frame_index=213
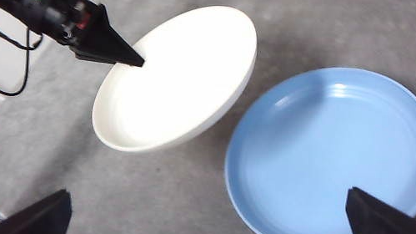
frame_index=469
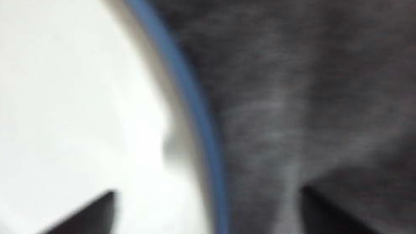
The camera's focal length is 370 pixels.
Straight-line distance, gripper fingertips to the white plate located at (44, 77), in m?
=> It measures 0.083 m.
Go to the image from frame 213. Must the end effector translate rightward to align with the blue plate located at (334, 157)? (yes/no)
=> Yes.
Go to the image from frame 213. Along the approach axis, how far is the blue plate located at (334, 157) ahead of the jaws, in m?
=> Looks like 0.229 m.
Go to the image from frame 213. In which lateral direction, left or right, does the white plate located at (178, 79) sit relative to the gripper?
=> Left.
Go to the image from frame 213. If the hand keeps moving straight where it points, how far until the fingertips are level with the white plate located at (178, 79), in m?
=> 0.311 m from the fingertips.
